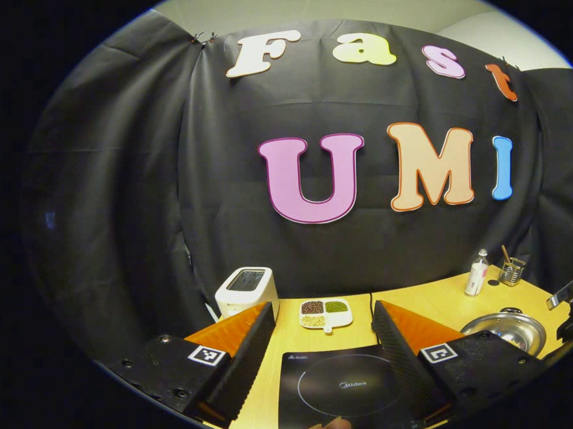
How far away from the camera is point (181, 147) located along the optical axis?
0.683 metres

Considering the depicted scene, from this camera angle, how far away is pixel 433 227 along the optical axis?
1.808 ft

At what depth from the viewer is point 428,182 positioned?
1.704 feet

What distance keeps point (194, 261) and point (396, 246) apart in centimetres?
76.0

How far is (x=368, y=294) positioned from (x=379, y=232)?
9.82 inches

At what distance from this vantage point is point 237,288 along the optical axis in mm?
494

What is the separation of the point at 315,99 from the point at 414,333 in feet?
2.231

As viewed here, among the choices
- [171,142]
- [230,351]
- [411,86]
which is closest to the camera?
[230,351]

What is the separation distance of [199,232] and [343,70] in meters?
0.828

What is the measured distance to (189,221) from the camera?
731mm

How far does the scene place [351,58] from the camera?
48.9 centimetres

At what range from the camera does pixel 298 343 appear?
17.17 inches

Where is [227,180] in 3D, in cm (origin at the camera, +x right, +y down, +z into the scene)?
(-20.5, -12.9, 68.0)

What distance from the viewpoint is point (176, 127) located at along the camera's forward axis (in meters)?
0.648

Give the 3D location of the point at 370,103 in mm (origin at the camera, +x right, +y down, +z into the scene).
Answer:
(243, -395, 514)

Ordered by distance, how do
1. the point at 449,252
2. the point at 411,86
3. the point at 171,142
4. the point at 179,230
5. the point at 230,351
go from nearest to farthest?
the point at 230,351
the point at 411,86
the point at 449,252
the point at 171,142
the point at 179,230

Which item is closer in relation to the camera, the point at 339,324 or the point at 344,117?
the point at 339,324

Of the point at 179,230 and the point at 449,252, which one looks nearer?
the point at 449,252

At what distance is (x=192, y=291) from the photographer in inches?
29.69

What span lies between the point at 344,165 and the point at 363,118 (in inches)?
7.10

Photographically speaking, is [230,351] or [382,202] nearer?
[230,351]

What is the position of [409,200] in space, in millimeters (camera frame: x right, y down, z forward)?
(373, -48, 549)

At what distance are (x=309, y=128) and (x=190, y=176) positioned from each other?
0.461m
